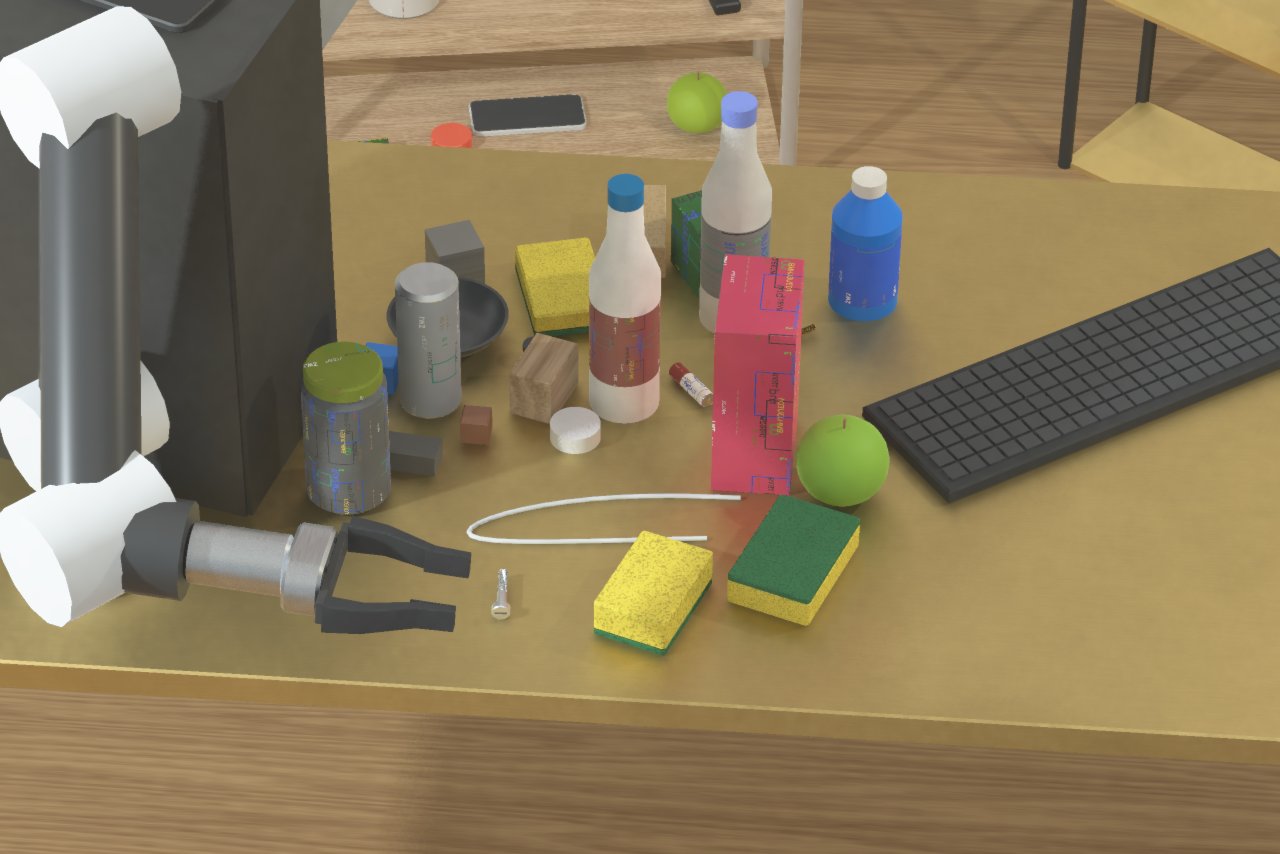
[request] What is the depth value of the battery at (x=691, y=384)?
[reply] ~3.50 metres
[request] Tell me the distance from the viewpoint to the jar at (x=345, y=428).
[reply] ~3.32 metres
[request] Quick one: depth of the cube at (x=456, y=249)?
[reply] ~3.60 metres
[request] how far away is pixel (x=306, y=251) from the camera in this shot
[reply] ~3.37 metres
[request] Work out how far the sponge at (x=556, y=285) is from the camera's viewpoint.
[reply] ~3.58 metres
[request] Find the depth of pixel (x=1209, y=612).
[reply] ~3.31 metres
